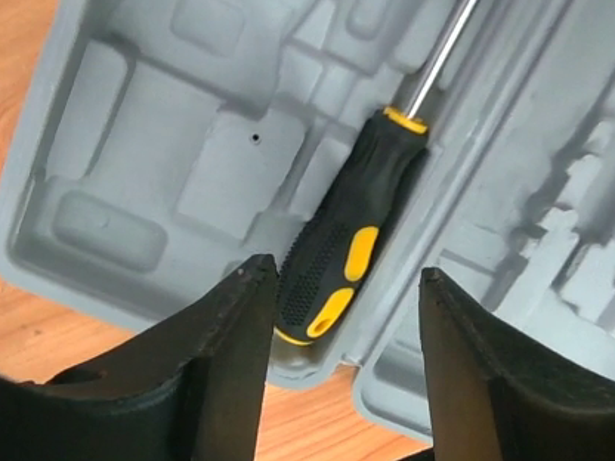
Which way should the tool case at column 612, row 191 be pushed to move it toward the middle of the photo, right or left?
Left.

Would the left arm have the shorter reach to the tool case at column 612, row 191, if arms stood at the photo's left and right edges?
No.

